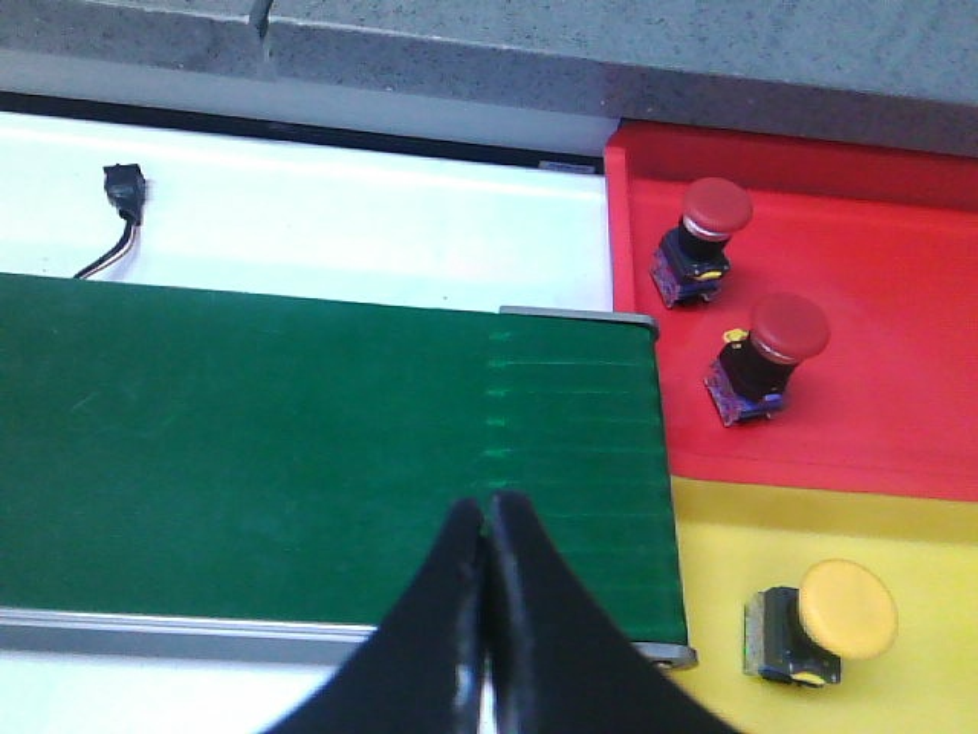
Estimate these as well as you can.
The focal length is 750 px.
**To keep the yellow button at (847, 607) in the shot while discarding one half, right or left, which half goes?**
left

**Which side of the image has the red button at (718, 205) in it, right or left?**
right

